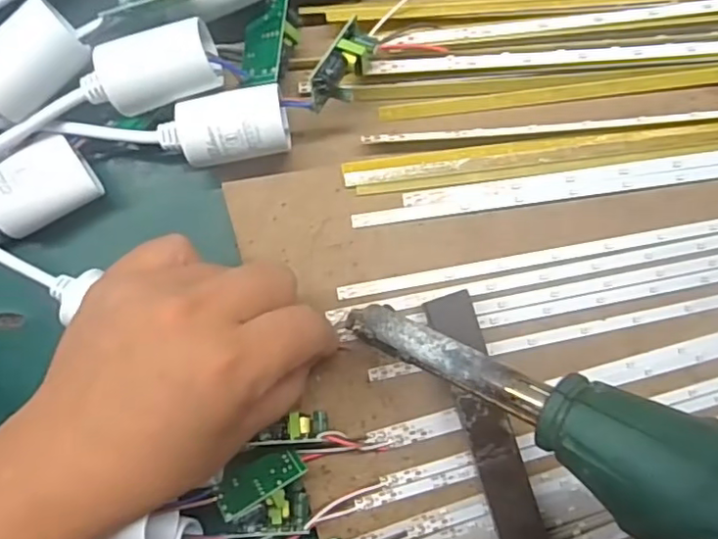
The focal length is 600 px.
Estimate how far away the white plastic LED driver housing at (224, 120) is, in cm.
25.4
